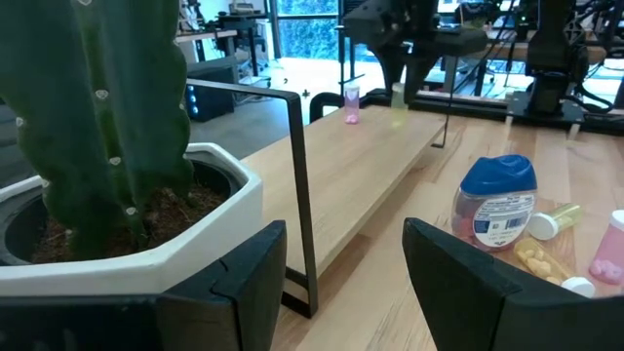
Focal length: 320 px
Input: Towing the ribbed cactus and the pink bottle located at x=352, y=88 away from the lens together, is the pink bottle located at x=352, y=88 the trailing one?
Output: no
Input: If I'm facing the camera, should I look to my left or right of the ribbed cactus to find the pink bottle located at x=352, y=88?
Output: left
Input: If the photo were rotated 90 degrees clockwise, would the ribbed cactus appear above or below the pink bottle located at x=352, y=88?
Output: above
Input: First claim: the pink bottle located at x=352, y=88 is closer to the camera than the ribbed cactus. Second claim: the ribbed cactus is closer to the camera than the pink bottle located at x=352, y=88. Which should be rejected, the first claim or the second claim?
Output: the first claim
